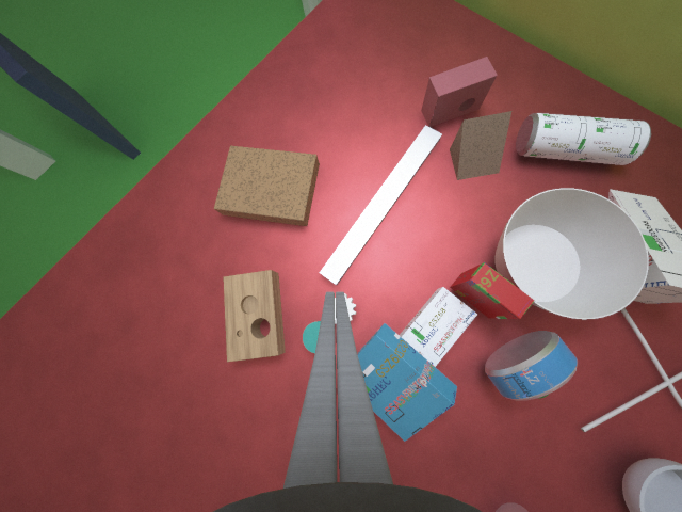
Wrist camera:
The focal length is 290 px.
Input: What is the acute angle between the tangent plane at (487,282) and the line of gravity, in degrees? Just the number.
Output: 90
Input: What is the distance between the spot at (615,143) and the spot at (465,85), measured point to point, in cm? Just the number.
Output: 19.4
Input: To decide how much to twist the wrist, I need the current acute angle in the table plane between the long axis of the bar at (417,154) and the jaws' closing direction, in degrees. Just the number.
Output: 53
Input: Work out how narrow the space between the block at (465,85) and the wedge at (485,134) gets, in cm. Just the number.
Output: 4.5
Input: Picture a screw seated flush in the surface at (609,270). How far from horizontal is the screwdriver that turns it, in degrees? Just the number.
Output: 16
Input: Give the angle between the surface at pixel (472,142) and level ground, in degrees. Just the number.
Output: 53
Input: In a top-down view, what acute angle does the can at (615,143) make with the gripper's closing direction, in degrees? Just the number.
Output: 11
